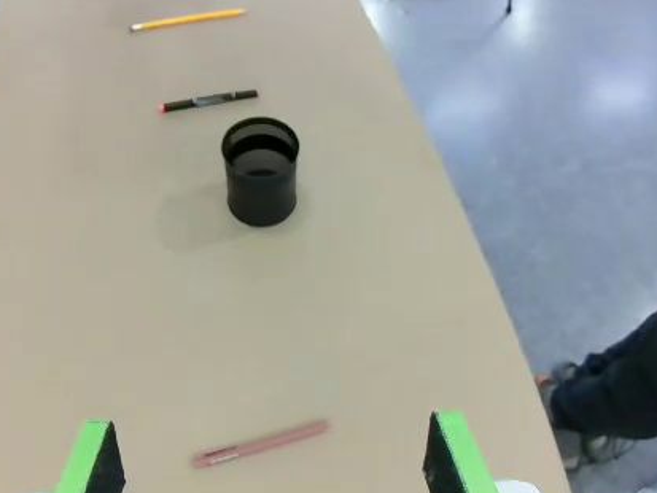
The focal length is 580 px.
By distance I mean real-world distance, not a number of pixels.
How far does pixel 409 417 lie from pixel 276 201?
0.881ft

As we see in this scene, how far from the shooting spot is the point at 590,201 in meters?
1.948

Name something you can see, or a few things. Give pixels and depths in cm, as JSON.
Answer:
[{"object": "yellow pencil", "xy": [188, 19], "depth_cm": 82.7}, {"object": "reddish-brown pen", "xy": [261, 444], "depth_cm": 53.8}]

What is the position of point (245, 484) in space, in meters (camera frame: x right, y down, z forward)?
(-0.076, 0.229, 0.521)

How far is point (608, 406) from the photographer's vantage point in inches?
45.25

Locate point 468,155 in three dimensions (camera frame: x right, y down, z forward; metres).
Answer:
(0.496, -0.322, 1.989)

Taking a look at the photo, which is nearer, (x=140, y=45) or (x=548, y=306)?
(x=140, y=45)

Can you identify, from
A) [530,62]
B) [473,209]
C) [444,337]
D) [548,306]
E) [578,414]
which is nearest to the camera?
[444,337]

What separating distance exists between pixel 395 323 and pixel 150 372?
0.868 ft

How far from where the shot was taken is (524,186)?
194.6cm

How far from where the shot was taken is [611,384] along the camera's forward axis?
3.699 feet

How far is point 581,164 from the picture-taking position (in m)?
2.028

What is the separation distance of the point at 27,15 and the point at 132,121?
34.5 cm

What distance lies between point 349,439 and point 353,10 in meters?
0.648

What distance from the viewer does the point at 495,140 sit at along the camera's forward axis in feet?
6.674

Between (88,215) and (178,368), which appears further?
(88,215)

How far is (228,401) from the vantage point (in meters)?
0.560

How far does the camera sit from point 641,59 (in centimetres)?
240.2
